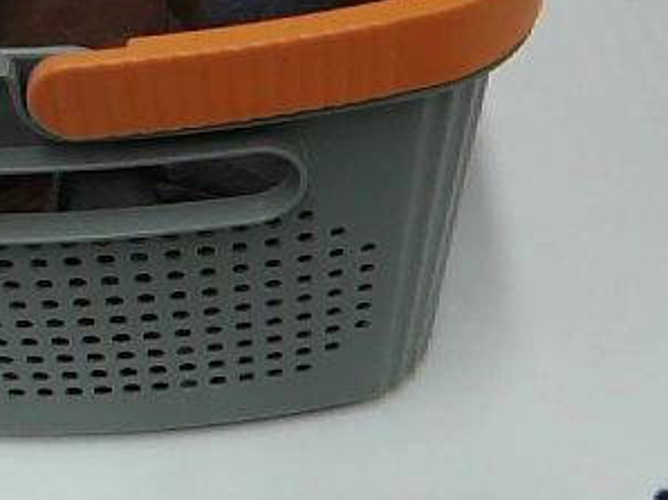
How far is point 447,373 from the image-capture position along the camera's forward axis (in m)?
0.447

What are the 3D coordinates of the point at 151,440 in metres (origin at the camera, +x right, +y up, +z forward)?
(-0.070, -0.074, 0.421)

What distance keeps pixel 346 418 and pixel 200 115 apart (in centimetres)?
18.4

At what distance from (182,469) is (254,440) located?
30 millimetres

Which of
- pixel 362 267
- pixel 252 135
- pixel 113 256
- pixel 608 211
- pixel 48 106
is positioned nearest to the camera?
pixel 48 106

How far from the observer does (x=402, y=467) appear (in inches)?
16.41

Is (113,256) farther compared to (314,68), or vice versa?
(113,256)

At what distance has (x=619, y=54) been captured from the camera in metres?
0.587

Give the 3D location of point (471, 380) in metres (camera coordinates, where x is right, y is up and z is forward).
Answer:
(0.055, -0.052, 0.445)

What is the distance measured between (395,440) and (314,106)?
0.587 feet

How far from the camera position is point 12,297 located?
1.124 ft

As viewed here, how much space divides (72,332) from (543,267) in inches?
8.56

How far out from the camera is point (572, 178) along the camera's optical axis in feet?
1.721

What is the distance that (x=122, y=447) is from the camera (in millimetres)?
418

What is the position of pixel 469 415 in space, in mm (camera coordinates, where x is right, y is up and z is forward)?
(52, -64, 433)

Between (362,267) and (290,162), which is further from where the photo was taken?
(362,267)

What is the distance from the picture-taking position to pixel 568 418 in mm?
435

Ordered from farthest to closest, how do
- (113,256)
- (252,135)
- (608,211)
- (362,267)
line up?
(608,211), (362,267), (113,256), (252,135)

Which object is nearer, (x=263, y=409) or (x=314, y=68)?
(x=314, y=68)

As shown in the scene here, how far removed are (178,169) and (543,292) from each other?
7.89 inches

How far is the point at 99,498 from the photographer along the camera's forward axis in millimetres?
403

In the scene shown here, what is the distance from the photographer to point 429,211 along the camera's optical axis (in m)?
0.354

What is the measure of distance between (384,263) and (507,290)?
12.9 cm
